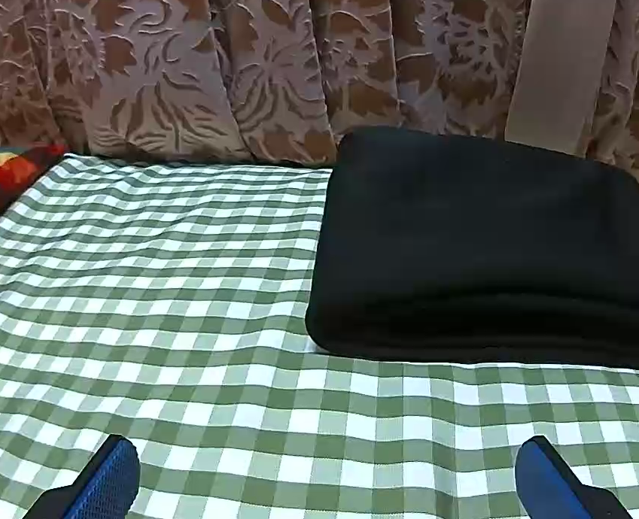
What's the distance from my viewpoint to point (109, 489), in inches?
Around 3.4 inches.
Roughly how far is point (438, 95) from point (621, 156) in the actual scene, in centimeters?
Close to 24.7 centimeters.
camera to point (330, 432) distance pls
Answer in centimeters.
That's 21.8 centimeters.
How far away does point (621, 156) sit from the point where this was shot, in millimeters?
Its depth is about 476 millimeters.
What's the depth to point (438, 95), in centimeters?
I'd estimate 46.4 centimeters.
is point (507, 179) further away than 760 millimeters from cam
no
